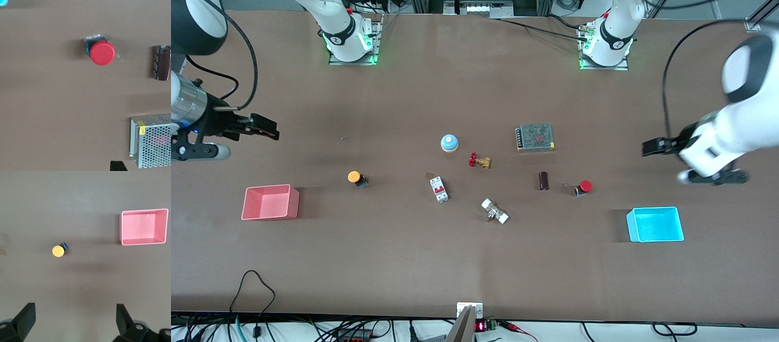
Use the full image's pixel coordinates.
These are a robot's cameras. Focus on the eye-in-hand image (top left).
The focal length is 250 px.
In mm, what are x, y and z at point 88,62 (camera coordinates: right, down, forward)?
(5, -44, 472)

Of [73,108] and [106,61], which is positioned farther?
[73,108]

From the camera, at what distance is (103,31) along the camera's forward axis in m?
0.455

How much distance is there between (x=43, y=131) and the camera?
0.510 meters

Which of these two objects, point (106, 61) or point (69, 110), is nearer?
point (106, 61)

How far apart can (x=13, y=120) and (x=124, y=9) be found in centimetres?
29.8

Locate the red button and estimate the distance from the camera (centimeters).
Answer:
(103, 51), 38.8 centimeters

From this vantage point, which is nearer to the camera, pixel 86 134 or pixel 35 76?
pixel 35 76

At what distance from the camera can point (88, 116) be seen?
513 mm

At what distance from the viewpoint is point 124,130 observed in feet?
1.768

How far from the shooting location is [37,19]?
1.401 feet

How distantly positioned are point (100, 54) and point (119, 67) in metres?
0.106

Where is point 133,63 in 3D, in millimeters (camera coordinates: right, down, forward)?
(89, -42, 487)

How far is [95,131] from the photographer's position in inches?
20.84

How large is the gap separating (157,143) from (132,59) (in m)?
0.176

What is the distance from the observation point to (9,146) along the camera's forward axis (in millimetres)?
511

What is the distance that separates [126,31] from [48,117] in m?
0.221

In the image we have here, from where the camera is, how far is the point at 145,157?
528mm
